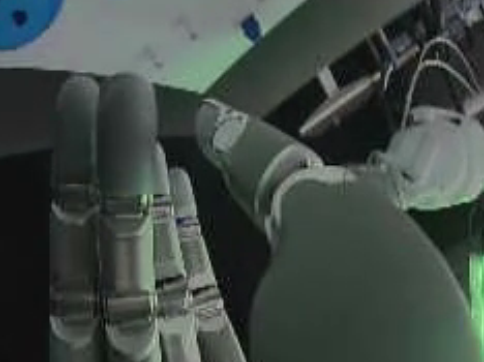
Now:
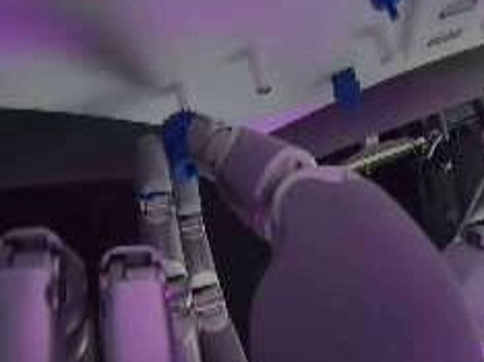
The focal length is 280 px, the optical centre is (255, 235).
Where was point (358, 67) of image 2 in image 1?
[258, 13]
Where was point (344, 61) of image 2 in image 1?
[245, 12]
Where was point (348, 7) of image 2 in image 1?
out of view
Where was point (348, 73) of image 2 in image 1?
[252, 19]
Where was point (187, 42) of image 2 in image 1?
[150, 24]
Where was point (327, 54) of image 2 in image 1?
[231, 11]
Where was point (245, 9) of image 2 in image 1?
out of view
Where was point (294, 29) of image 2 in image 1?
[204, 2]
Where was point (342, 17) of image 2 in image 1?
out of view
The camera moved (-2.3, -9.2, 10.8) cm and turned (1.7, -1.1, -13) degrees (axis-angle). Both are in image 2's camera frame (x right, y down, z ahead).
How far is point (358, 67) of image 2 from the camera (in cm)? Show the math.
Match in image 1: (258, 13)
Lens distortion: too large to triangulate
Estimated depth ≈ 19.3 cm
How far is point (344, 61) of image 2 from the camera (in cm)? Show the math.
Match in image 1: (245, 12)
Lens distortion: too large to triangulate
Estimated depth ≈ 17.7 cm
